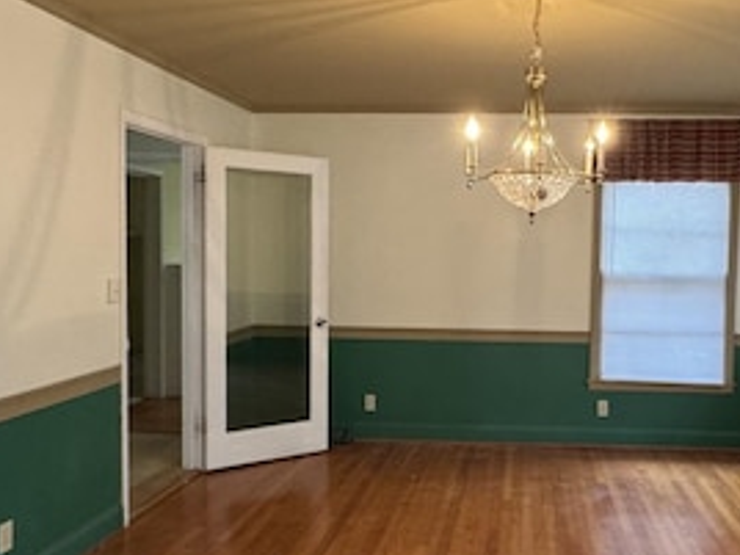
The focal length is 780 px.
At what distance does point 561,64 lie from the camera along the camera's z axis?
13.4 ft

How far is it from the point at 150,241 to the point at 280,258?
2.39 metres

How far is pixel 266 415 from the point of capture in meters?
5.25

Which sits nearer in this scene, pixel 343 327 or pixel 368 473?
pixel 368 473

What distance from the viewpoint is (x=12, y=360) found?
326 cm

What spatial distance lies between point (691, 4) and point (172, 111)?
9.32 ft

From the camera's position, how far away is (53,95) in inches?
137

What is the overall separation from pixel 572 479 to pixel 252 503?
6.13ft

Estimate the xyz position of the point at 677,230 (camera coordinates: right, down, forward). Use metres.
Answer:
(2.18, -0.33, 5.16)

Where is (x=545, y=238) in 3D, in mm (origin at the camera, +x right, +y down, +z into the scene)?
(1281, -276, 5377)

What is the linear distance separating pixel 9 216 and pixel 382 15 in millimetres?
1673

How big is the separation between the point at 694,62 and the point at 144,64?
2.85 meters

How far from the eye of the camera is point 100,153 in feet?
12.6

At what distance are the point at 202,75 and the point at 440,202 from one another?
176cm

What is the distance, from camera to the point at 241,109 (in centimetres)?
555

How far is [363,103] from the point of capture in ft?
17.8

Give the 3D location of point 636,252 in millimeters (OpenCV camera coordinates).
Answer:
(1906, -178, 5234)

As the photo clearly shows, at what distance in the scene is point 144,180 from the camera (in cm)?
734

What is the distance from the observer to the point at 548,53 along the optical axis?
3.85 m
